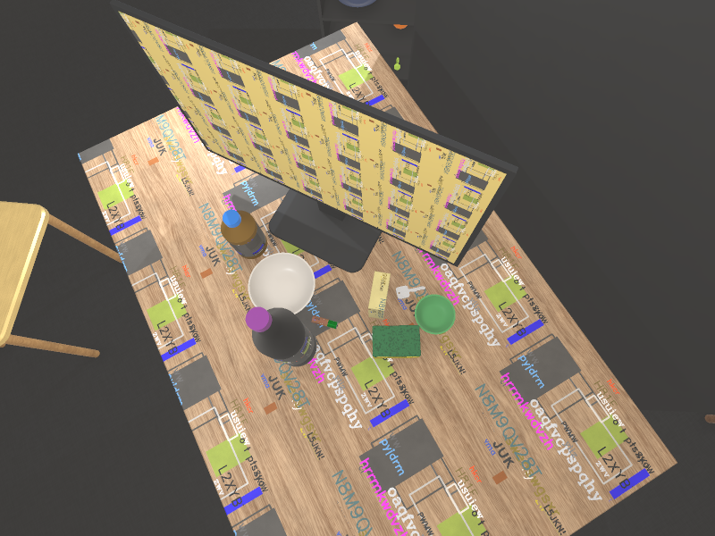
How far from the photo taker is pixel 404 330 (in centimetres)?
79.9

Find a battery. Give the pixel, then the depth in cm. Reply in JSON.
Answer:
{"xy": [324, 322], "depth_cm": 83.0}

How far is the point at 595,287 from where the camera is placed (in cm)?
103.1

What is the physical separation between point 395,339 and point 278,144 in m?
0.40

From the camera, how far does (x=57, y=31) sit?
6.956 feet

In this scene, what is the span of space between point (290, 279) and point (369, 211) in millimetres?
230

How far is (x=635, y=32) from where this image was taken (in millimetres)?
632

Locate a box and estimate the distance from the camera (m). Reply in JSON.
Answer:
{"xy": [379, 295], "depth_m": 0.768}

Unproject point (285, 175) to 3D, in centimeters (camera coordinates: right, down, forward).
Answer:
(-13.2, -17.0, 79.1)

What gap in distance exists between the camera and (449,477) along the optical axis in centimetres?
75.6

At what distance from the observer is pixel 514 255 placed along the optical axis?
0.87 m

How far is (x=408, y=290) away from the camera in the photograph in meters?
0.85

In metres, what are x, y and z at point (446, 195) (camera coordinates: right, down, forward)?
(0.118, -0.097, 0.573)

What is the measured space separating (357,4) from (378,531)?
176.5cm

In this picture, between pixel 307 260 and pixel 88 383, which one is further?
pixel 88 383

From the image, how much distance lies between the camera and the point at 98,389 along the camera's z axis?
160.5cm

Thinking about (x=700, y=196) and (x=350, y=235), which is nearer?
(x=700, y=196)

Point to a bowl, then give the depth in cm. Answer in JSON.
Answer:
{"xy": [434, 314], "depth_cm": 83.8}

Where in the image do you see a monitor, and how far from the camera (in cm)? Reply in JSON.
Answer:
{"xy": [324, 152], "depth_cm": 63.3}

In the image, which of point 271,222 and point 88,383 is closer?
point 271,222

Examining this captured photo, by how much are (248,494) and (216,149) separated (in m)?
0.64
